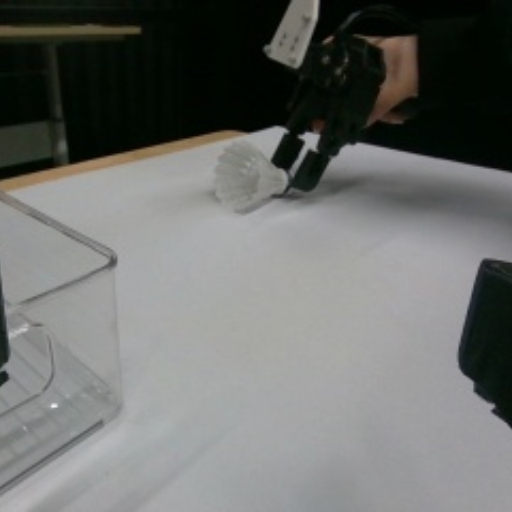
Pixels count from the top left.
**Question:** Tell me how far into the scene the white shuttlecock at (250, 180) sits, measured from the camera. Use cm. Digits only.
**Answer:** 44.0

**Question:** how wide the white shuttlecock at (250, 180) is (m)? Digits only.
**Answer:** 0.059

